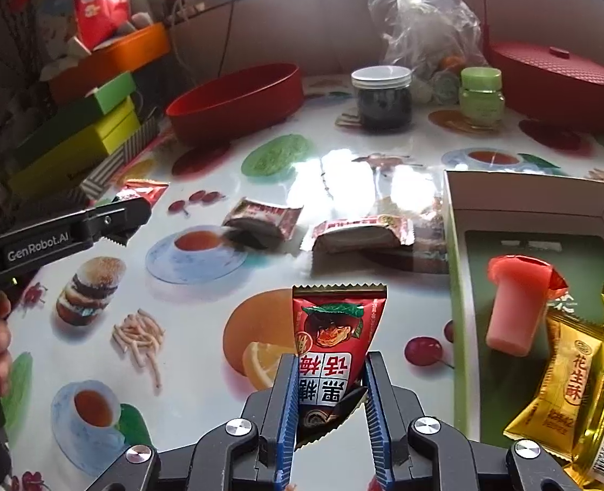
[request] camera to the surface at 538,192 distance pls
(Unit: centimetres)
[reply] 19.7
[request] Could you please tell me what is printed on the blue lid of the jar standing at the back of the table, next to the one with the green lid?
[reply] The jar next to the green-lidded one has a white lid, not a blue one, and no printing can be made out on it.
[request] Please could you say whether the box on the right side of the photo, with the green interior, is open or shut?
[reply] Open, with items inside
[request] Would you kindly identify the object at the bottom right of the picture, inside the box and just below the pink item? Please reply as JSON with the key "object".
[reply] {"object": "snack in a shiny gold-yellow wrapper"}
